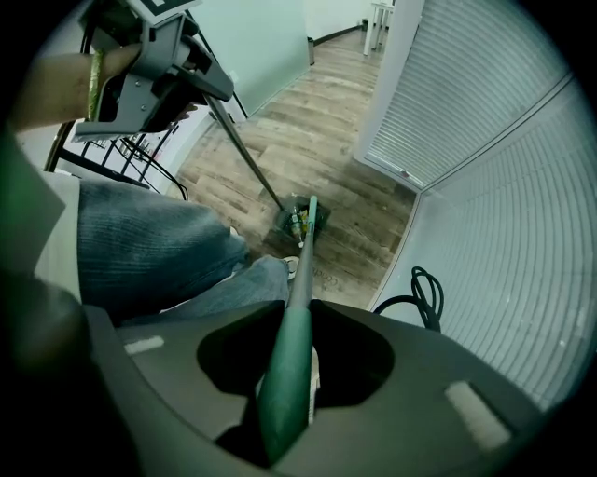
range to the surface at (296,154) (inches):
33.3
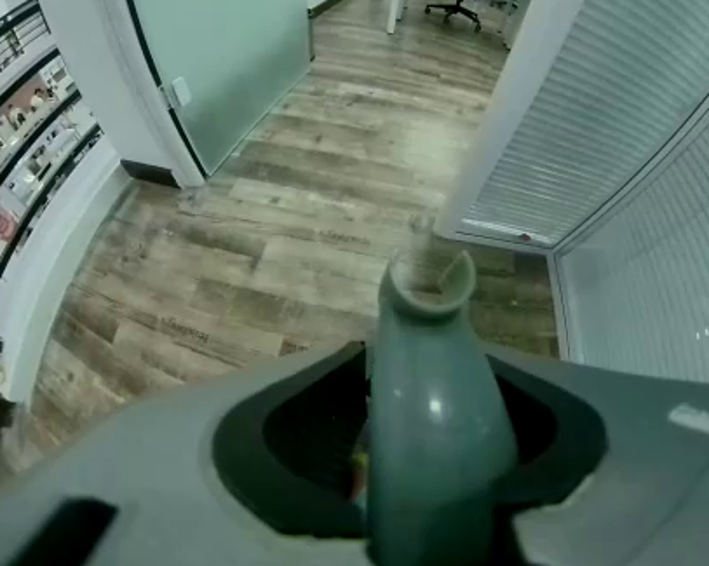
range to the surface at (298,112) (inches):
44.3
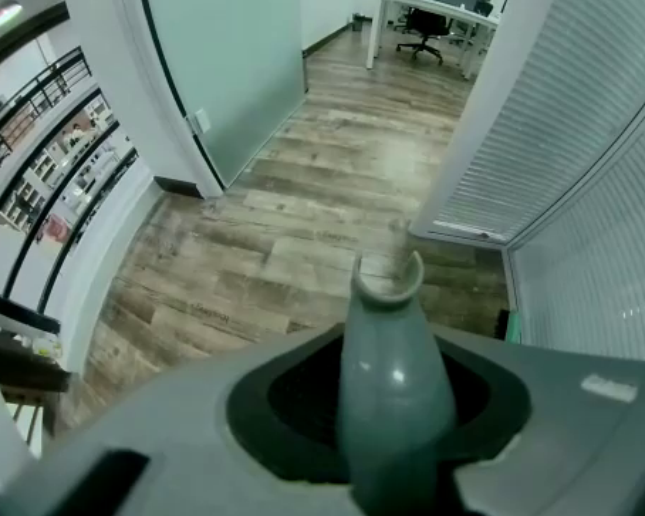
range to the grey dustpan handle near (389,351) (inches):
3.1
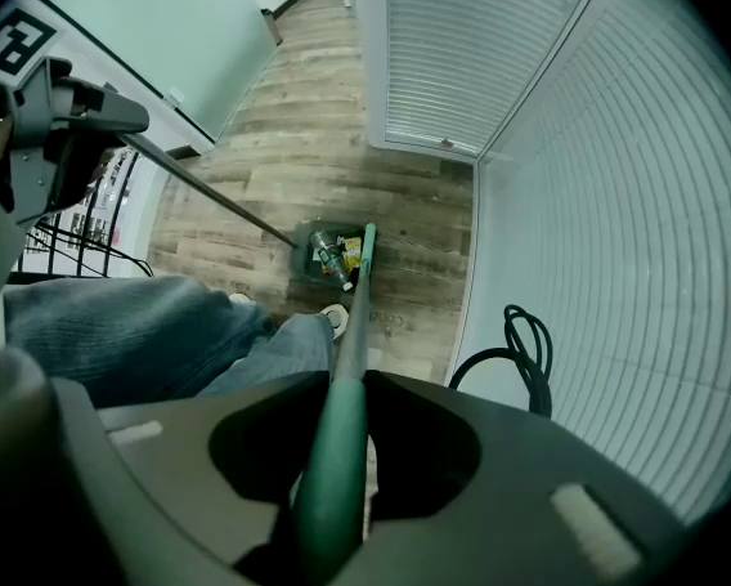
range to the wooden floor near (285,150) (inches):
29.4
